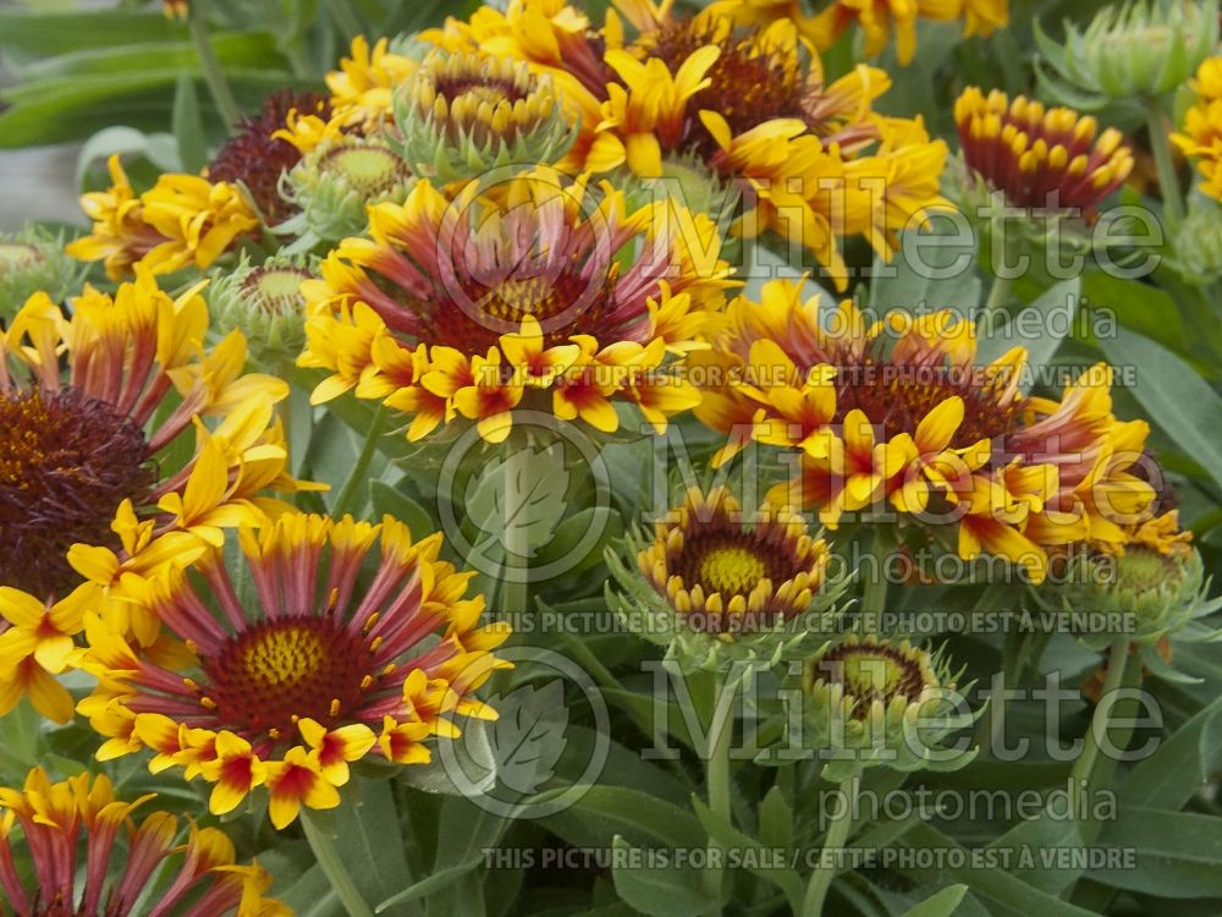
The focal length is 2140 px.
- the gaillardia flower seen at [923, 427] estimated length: 0.077 m
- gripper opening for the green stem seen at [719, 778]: 0.004 m
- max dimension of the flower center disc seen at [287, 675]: 0.026 m
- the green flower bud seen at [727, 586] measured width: 0.035 m
